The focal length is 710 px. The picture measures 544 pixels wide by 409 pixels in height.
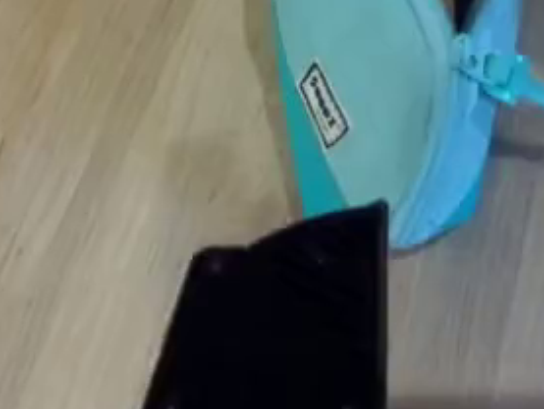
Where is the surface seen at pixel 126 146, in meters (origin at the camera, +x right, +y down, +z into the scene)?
(-0.065, -0.027, 0.340)

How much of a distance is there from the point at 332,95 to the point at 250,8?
100 millimetres

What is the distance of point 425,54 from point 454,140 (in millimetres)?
33

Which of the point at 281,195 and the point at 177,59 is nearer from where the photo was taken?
the point at 281,195

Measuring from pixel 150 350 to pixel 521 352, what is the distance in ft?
0.502

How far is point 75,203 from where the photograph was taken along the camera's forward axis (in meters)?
0.334

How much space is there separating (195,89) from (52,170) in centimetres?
7.3

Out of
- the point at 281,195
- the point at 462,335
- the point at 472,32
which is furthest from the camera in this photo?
the point at 281,195

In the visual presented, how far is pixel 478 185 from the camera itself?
11.96 inches

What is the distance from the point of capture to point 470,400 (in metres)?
0.286

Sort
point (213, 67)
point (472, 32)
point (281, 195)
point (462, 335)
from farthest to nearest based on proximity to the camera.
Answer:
point (213, 67)
point (281, 195)
point (462, 335)
point (472, 32)

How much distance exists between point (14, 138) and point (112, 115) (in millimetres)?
44

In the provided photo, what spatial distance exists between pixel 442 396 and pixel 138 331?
0.128 metres

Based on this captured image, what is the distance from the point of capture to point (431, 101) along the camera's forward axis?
9.68 inches

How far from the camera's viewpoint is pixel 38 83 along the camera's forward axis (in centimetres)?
35.6

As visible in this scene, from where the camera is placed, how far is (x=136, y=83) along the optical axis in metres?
0.350

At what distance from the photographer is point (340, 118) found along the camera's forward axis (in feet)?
0.915

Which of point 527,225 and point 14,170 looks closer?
point 527,225

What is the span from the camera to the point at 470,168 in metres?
0.275

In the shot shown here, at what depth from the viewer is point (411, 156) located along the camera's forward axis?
10.08 inches

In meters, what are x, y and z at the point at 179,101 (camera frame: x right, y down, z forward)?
(-0.042, -0.049, 0.345)

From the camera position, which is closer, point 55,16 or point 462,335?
point 462,335

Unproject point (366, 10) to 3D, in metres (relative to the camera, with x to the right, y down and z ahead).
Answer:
(0.035, -0.072, 0.263)
